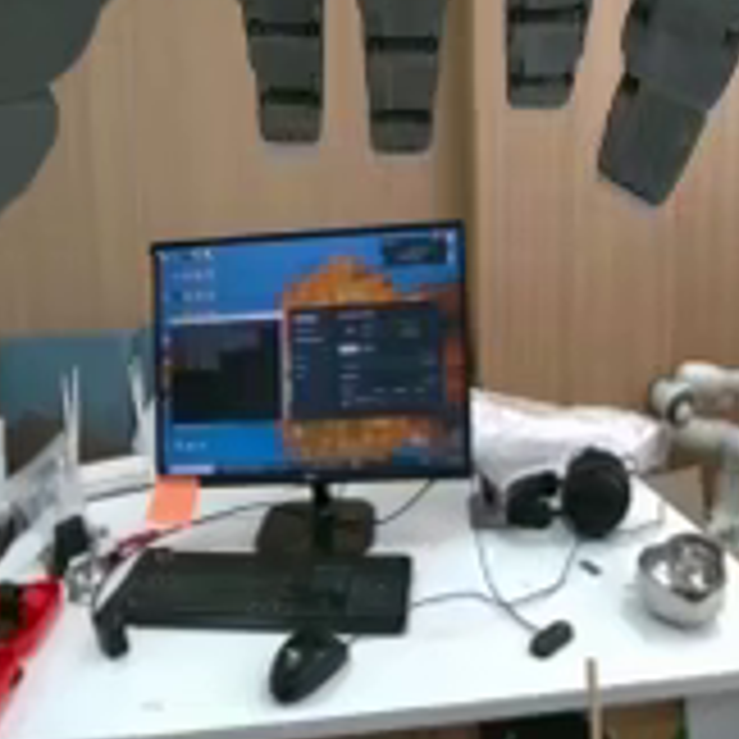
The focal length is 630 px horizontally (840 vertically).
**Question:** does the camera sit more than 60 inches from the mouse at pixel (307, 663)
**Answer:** no

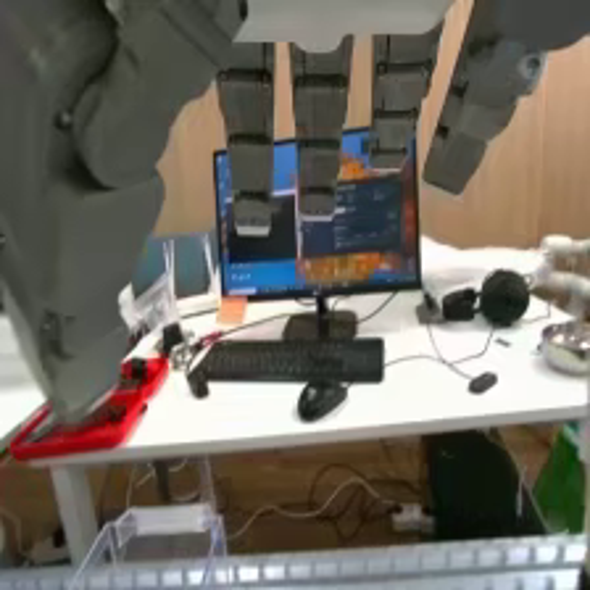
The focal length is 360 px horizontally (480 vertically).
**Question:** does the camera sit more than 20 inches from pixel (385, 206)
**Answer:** yes

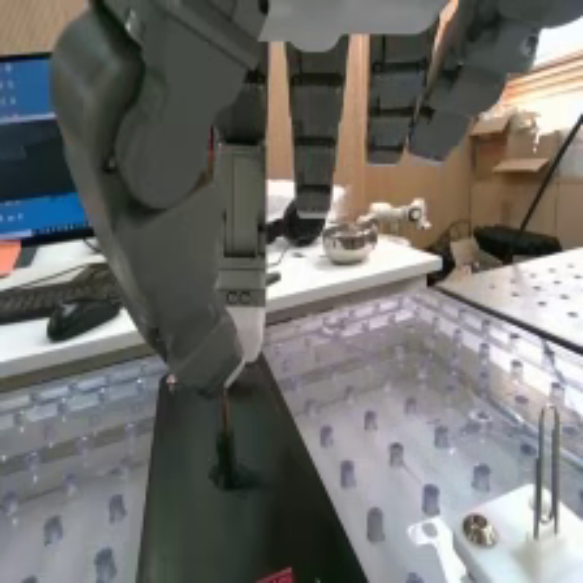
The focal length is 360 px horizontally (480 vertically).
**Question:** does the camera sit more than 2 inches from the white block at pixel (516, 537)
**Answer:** yes

